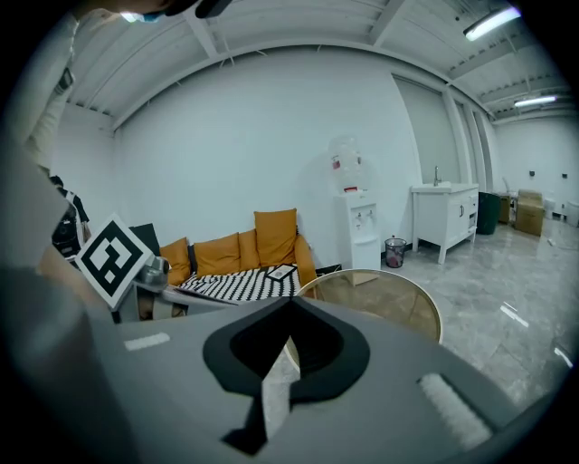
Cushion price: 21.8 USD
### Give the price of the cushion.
21.8 USD

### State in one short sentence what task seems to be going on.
A gripper is being held or moved around a room, with no clear object being handled.

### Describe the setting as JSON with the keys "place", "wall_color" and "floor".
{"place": "indoor room", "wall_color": "white", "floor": "shiny gray"}

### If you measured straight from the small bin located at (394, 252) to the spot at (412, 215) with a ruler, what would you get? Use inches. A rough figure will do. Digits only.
21

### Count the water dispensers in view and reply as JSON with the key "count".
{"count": 1}

